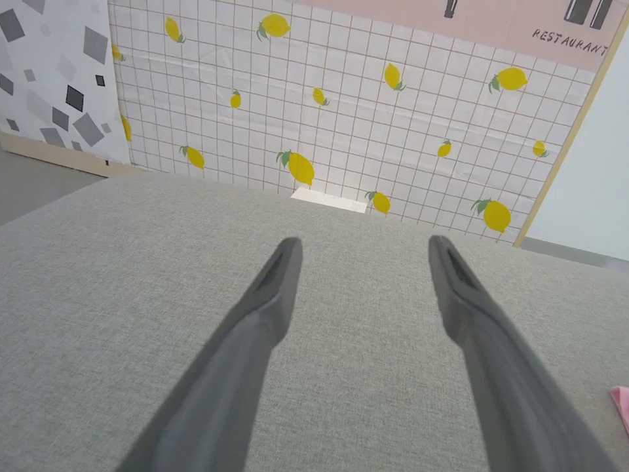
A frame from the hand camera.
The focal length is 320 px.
What's the camera depth reading for the point at x=76, y=246?
Answer:
30.6 cm
If you measured from the camera, how much farther would the point at x=0, y=76 be than the point at x=206, y=257?
Answer:
67.1 cm
Give me the depth of the point at x=625, y=121.
Answer:
74.6 cm
What is the depth value of the point at x=550, y=18?
Answer:
57.7 cm
